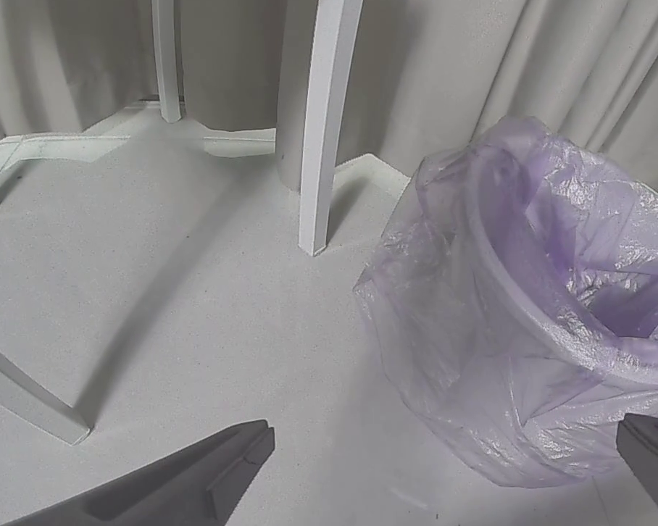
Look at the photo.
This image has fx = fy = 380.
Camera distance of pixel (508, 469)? 207 mm
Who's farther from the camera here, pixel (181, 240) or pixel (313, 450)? pixel (181, 240)
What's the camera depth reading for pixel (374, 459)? 342 mm
